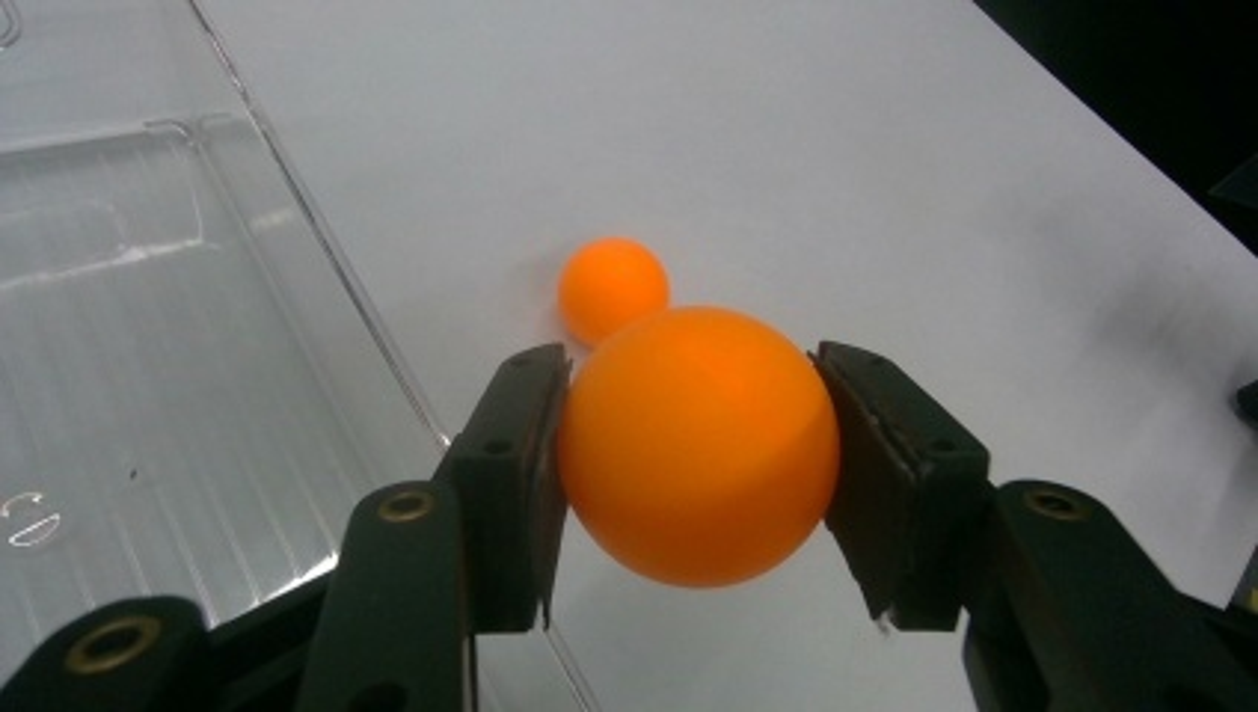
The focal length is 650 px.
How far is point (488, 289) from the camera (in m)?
0.24
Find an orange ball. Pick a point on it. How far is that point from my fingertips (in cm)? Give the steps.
Where the fingertips would meet: at (684, 398), depth ≈ 11.4 cm
Orange ball: at (701, 422), depth ≈ 7.1 cm
Forward = object depth − fingertip depth = 7.1 − 11.4 = -4.3 cm
Right of the fingertips ≈ -0.2 cm
Down from the fingertips ≈ 0.0 cm
Distance = √(forward² + right² + down²) = √((-4.3)² + (-0.2)² + 0.0²) = 4.3 cm
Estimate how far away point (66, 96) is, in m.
0.22
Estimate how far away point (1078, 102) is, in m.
0.49
